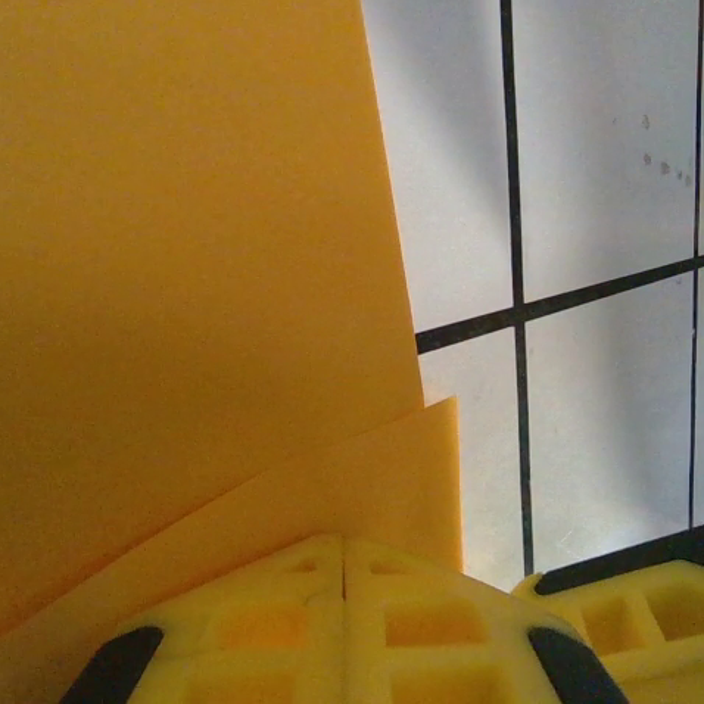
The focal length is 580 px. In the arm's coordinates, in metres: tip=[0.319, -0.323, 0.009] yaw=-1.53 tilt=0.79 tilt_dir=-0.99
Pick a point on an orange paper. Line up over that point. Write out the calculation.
Orange paper: at (124, 290)
Where the gripper would land: (334, 565)
Offset right in the image ≈ -0.034 m
Offset up in the image ≈ 0.044 m
Image right, in the arm's axes = (cos(yaw), sin(yaw)) = (cos(-1.53), sin(-1.53)) = (0.041, -0.999)
Image up, in the arm's axes = (-sin(yaw), cos(yaw)) = (0.999, 0.041)
Move = offset right × image right + offset up × image up = -0.034 × (0.041, -0.999) + 0.044 × (0.999, 0.041) = (0.043, 0.036) m
Target = tip + move = (0.319, -0.323) + (0.043, 0.036) = (0.362, -0.287) m
Length of the move = √(0.043² + 0.036²) = 0.056 m
Lined up before moving (within 0.02 m)? 0.056 ≥ 0.02, so no
